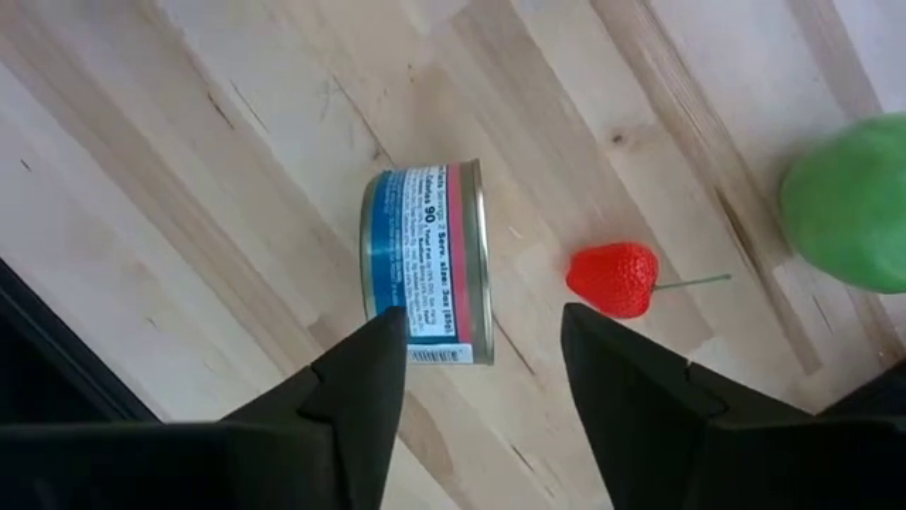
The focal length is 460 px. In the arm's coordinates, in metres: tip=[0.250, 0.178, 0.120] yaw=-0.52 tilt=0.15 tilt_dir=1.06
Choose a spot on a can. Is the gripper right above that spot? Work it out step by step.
Can: pixel (422, 250)
Where the gripper would land: (482, 276)
Gap right in the picture ≈ -0.020 m
Gap up in the picture ≈ 0.009 m
Picture right, in the arm's axes = (cos(yaw), sin(yaw)) = (cos(-0.52), sin(-0.52)) = (0.868, -0.497)
Picture up, in the arm's axes = (-sin(yaw), cos(yaw)) = (0.497, 0.868)
Move = gap right × picture right + gap up × picture up = -0.020 × (0.868, -0.497) + 0.009 × (0.497, 0.868) = (-0.013, 0.018) m
Goal = tip + move = (0.250, 0.178) + (-0.013, 0.018) = (0.237, 0.196) m
Length of the move = √((-0.013)² + 0.018²) = 0.022 m
Lined up (within 0.02 m)? 0.022 ≥ 0.02, so no
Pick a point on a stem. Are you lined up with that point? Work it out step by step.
Stem: pixel (722, 276)
Where the gripper would land: (482, 276)
Gap right in the picture ≈ 0.136 m
Gap up in the picture ≈ -0.022 m
Picture right, in the arm's axes = (cos(yaw), sin(yaw)) = (cos(-0.52), sin(-0.52)) = (0.868, -0.497)
Picture up, in the arm's axes = (-sin(yaw), cos(yaw)) = (0.497, 0.868)
Move = gap right × picture right + gap up × picture up = 0.136 × (0.868, -0.497) + (-0.022) × (0.497, 0.868) = (0.107, -0.087) m
Goal = tip + move = (0.250, 0.178) + (0.107, -0.087) = (0.357, 0.091) m
Length of the move = √(0.107² + (-0.087)²) = 0.138 m
Lined up (within 0.02 m)? 0.138 ≥ 0.02, so no
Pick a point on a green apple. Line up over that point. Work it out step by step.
Green apple: pixel (844, 183)
Where the gripper would land: (482, 276)
Gap right in the picture ≈ 0.156 m
Gap up in the picture ≈ 0.029 m
Picture right, in the arm's axes = (cos(yaw), sin(yaw)) = (cos(-0.52), sin(-0.52)) = (0.868, -0.497)
Picture up, in the arm's axes = (-sin(yaw), cos(yaw)) = (0.497, 0.868)
Move = gap right × picture right + gap up × picture up = 0.156 × (0.868, -0.497) + 0.029 × (0.497, 0.868) = (0.150, -0.052) m
Goal = tip + move = (0.250, 0.178) + (0.150, -0.052) = (0.400, 0.126) m
Length of the move = √(0.150² + (-0.052)²) = 0.159 m
Lined up to begin with (within 0.02 m)? 0.159 ≥ 0.02, so no
